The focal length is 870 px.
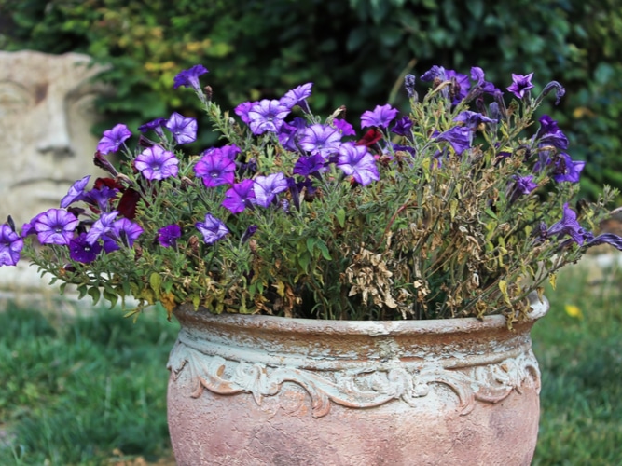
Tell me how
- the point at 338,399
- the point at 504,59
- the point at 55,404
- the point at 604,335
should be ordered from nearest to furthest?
1. the point at 338,399
2. the point at 55,404
3. the point at 604,335
4. the point at 504,59

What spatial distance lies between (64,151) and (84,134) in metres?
0.19

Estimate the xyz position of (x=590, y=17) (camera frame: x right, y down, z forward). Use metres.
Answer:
(1.55, -1.20, 4.90)

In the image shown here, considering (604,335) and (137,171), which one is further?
(604,335)

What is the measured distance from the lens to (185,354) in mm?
1788

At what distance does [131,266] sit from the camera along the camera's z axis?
1653mm

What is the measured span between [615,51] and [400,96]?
153 centimetres

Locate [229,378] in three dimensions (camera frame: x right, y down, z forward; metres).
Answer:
(-0.16, 0.28, 1.66)

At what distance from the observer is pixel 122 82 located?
4.56m

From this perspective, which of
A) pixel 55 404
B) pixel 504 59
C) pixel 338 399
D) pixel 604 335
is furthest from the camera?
pixel 504 59

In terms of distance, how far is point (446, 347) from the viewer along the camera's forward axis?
1644 mm

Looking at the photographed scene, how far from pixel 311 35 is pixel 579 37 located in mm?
1556

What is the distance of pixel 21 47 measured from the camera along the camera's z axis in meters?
5.39

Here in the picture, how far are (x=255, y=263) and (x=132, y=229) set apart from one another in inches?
9.3

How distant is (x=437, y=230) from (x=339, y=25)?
3.01 m

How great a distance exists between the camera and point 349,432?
1.61 m

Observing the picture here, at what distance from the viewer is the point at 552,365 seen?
3285 mm

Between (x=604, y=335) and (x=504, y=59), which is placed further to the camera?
(x=504, y=59)

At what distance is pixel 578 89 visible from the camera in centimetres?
498

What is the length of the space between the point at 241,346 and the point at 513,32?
3026 mm

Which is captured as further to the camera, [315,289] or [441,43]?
[441,43]

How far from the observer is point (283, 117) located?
1.71 metres

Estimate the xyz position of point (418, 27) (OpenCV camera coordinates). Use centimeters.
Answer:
(50, -97, 414)
